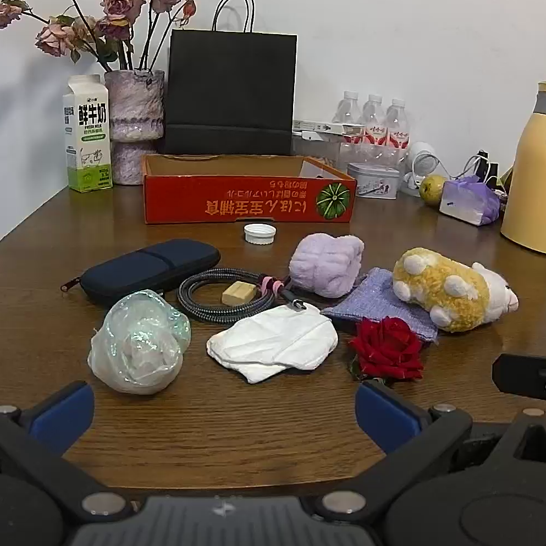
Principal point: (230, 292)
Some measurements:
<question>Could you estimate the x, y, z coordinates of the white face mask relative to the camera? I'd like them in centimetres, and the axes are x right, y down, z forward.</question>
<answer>(3.7, 4.4, 30.4)</answer>
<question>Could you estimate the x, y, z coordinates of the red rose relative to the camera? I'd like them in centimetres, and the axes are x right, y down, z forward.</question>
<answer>(11.5, 4.7, 27.4)</answer>
